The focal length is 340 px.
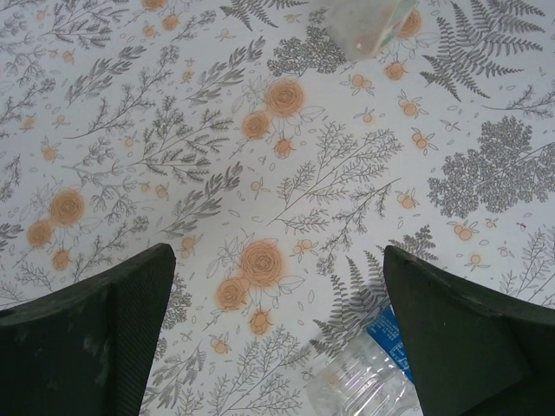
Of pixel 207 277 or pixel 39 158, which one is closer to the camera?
pixel 207 277

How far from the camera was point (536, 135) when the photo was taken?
0.324 meters

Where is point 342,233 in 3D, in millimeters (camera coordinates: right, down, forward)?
(67, 24, 331)

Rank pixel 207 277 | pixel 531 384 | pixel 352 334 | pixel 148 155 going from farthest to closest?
pixel 148 155 > pixel 207 277 > pixel 352 334 > pixel 531 384

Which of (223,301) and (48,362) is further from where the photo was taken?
(223,301)

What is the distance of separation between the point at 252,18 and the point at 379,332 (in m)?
0.344

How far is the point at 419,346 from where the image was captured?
4.44 inches

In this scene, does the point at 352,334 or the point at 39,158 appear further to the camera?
the point at 39,158

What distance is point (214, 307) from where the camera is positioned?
33.4 centimetres

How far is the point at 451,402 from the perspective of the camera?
9.4 cm

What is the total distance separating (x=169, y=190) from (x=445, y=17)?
1.114ft

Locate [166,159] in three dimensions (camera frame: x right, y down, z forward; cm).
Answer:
(-11.5, -5.2, 36.1)

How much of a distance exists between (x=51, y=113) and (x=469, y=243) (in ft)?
1.525

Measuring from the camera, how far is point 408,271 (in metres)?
0.120

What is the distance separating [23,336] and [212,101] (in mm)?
334

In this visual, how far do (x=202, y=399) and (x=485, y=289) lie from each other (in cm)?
30.6

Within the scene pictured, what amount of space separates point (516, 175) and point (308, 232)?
0.675 ft

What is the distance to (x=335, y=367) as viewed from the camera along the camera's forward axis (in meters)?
0.314

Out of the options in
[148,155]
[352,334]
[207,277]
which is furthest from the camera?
[148,155]

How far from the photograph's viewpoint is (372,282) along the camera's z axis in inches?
12.65

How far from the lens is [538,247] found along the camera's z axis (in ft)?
1.017

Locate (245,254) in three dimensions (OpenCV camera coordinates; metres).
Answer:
(-0.028, 0.045, 0.338)

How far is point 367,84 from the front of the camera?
13.75 inches
